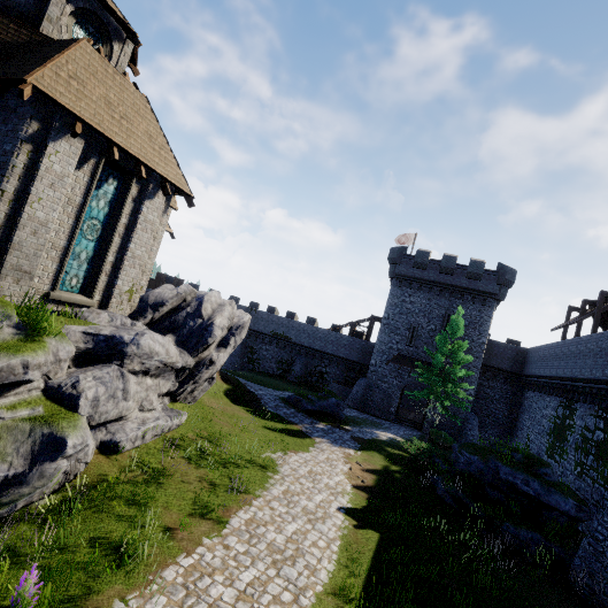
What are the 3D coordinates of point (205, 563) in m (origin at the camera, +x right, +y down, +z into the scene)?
(-2.28, 5.97, 8.63)

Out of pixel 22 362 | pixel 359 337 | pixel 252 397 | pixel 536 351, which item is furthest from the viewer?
pixel 359 337

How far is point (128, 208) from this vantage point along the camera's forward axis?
541 inches

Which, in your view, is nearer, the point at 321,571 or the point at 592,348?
the point at 321,571

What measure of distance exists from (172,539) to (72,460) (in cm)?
311

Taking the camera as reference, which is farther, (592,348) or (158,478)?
(592,348)

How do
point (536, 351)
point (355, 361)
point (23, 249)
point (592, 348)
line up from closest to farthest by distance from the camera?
1. point (23, 249)
2. point (592, 348)
3. point (536, 351)
4. point (355, 361)

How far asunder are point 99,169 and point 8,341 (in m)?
6.47

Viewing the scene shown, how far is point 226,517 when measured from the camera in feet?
35.1

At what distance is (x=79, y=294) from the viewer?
13.0 meters

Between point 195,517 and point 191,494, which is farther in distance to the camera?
point 191,494

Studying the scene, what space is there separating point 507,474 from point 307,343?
2835 cm

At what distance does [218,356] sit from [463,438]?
86.7 feet

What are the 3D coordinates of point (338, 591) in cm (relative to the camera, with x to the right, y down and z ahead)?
(84, 706, 926)

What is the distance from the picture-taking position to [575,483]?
19.5 meters

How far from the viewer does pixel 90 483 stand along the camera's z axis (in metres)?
9.64

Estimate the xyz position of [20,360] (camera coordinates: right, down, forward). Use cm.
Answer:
(-646, 127, 838)

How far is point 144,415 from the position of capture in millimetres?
12960

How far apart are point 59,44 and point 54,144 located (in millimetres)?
4431

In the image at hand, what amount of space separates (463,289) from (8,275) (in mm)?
34613

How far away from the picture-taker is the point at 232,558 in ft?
29.9

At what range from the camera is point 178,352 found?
49.5ft

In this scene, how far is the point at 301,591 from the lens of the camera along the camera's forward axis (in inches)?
344
